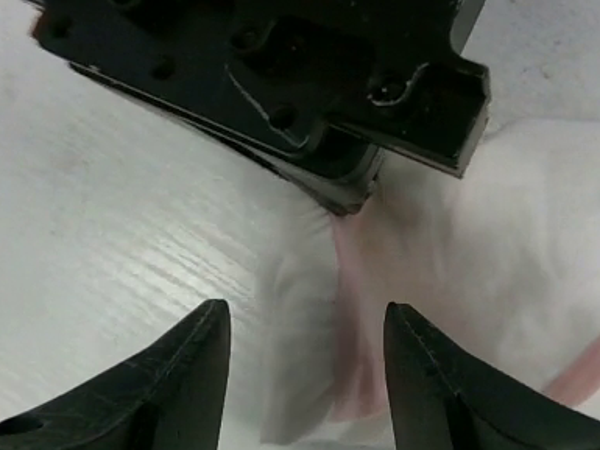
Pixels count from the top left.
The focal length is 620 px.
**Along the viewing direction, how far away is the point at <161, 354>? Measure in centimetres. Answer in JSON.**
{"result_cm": 10.6}

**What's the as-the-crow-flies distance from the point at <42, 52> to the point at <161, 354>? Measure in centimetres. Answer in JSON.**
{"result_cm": 12.5}

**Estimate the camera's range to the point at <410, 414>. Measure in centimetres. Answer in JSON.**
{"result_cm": 10.9}

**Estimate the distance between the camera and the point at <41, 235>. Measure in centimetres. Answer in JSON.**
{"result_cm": 19.1}

